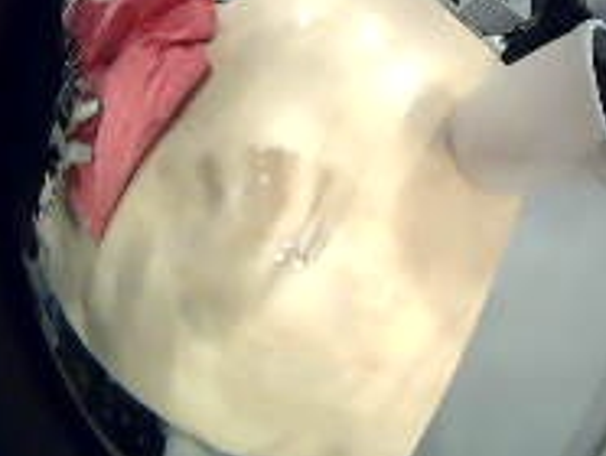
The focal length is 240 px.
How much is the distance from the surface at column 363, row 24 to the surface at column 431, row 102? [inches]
My estimate is 5.7 inches.

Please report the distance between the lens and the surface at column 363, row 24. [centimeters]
The surface at column 363, row 24 sits about 25.9 centimeters away.

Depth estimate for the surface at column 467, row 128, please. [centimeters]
About 21.8 centimeters.

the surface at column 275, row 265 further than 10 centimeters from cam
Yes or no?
Yes.

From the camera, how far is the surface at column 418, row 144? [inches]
The camera is 10.8 inches from the surface at column 418, row 144.

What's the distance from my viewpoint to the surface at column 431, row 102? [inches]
About 10.5 inches from the camera.

